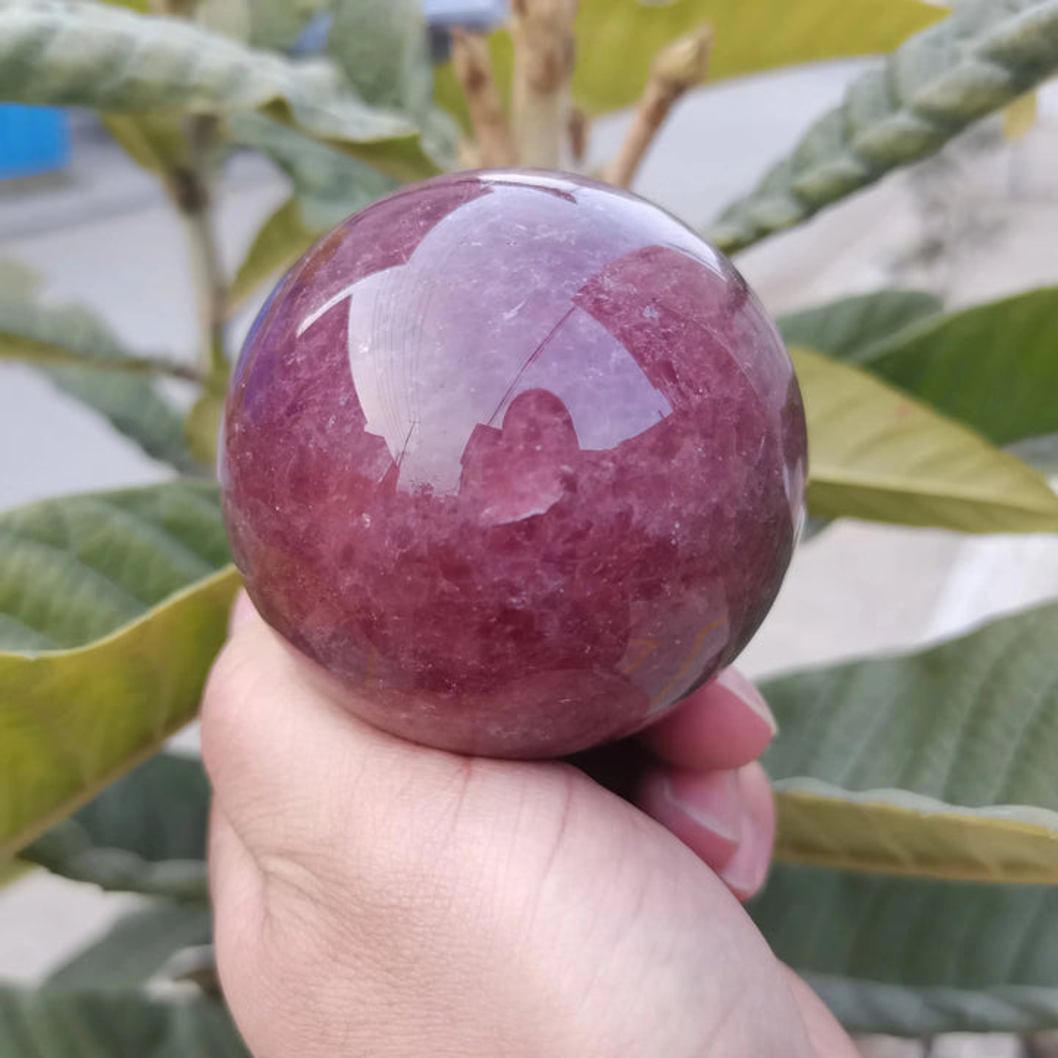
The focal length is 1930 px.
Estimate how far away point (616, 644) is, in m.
0.247
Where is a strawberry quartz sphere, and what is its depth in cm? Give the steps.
Position in the image: (515, 463)
Opposite edges: (356, 216), (669, 706)
Size in the image = sqrt((669 - 356)^2 + (706 - 216)^2) = 581 px
True size: about 7.4 cm
Distance = focal length * true size / size in the image = 1930 * 7.4 / 581 = 24.6 cm
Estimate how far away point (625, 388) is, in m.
0.241
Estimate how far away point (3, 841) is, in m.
0.306
